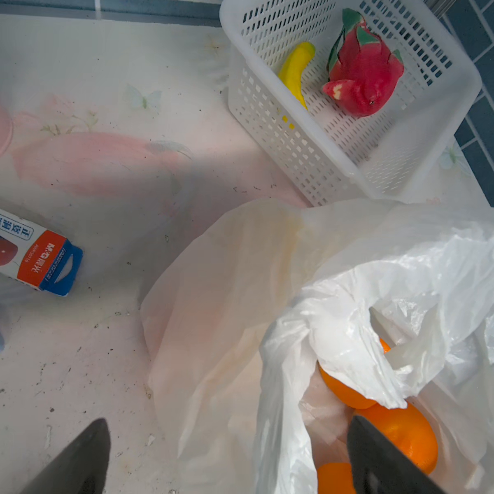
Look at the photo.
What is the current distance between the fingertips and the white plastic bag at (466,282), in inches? Around 5.3 inches, I'd say.
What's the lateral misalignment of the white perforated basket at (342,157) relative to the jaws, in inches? Around 4.4 inches to the right.
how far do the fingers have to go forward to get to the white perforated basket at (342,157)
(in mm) 221 millimeters more.
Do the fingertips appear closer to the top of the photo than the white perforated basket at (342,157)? No.
